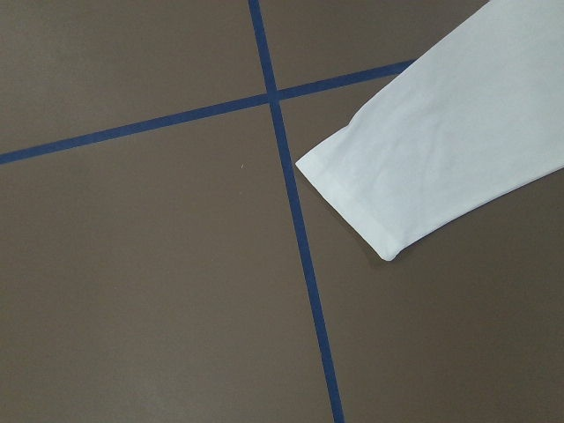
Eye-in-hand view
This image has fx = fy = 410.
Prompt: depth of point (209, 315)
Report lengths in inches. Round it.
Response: It's about 16 inches away.

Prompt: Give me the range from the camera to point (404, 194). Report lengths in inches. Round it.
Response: It's about 15 inches away.

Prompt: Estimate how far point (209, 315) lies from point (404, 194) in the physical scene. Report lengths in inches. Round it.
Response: I'd say 9 inches.

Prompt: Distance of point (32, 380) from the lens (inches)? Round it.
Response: I'd say 16 inches.

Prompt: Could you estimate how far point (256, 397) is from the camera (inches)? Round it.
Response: Roughly 16 inches from the viewpoint.

